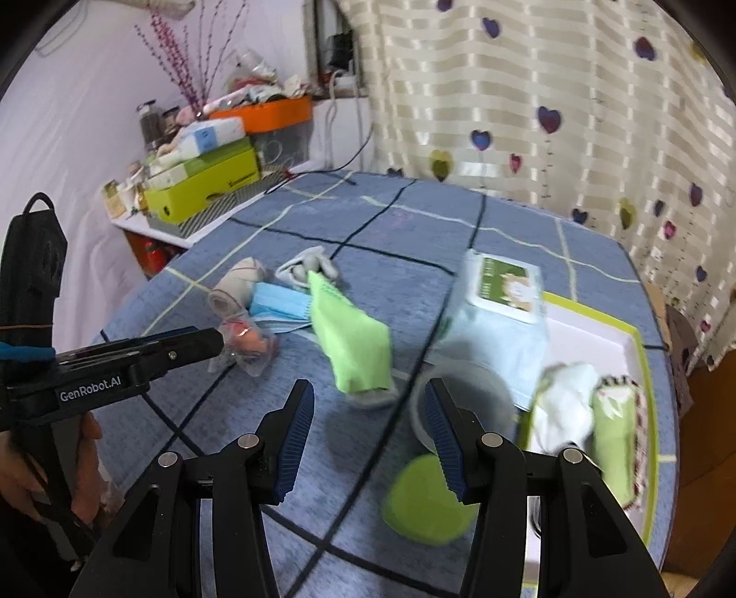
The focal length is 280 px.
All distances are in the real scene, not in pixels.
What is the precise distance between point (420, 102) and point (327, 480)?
67.8 centimetres

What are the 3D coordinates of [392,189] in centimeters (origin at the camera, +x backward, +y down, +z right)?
(-54.1, -25.3, 5.1)

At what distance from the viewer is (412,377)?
246 mm

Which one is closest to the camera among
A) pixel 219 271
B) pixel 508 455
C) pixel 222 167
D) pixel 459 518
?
pixel 508 455

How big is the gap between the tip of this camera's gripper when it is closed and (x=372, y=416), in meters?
0.10

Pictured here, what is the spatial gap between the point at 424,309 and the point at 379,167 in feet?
1.53

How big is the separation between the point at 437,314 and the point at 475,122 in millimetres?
453

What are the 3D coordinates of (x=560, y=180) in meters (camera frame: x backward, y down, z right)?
(-0.485, -0.304, 0.445)

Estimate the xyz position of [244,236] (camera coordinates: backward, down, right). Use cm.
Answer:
(-43.7, -12.9, -20.8)

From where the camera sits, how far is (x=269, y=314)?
0.28m

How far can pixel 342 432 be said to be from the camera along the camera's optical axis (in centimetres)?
21.3

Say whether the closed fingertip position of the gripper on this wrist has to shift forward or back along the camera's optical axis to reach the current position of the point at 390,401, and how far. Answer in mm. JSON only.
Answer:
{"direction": "forward", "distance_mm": 90}

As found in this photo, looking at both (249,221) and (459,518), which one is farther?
(249,221)

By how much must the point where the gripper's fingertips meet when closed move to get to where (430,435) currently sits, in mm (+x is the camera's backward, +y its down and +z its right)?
(-26, 37, 37)

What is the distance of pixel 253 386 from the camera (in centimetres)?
24.3

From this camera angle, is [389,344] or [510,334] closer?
[510,334]

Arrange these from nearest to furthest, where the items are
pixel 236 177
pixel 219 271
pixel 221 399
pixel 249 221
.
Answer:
pixel 221 399 → pixel 219 271 → pixel 249 221 → pixel 236 177

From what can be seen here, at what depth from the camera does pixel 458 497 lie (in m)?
0.07

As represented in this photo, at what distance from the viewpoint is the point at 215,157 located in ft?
1.67

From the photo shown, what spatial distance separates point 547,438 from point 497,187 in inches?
21.37

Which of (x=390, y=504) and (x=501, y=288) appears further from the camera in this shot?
(x=501, y=288)

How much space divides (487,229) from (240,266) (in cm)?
37.9

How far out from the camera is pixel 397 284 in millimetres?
333

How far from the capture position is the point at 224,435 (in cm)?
20.8

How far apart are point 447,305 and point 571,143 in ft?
1.68

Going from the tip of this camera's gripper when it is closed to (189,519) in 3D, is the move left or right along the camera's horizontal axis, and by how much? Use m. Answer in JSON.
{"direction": "left", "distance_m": 0.049}

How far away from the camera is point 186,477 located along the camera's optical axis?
0.06 m
